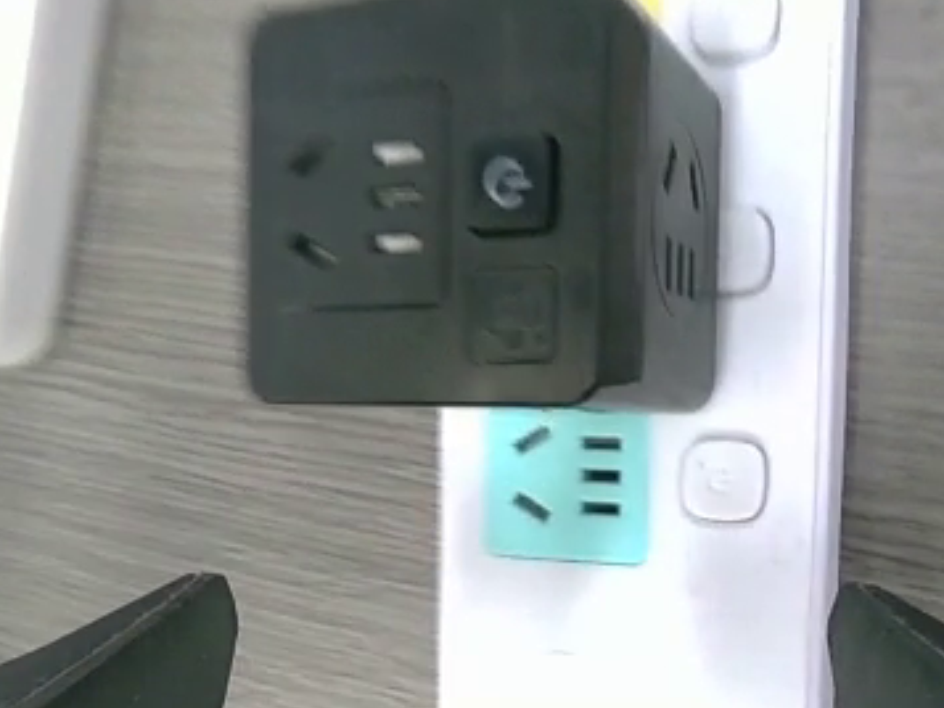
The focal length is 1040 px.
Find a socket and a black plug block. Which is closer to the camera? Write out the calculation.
Socket: pixel (569, 471), depth ≈ 20.3 cm
Black plug block: pixel (485, 157), depth ≈ 13.9 cm
Comparison: 13.9 < 20.3
Answer: black plug block
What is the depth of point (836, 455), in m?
0.192
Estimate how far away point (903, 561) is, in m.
0.210
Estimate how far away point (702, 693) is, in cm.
19.7
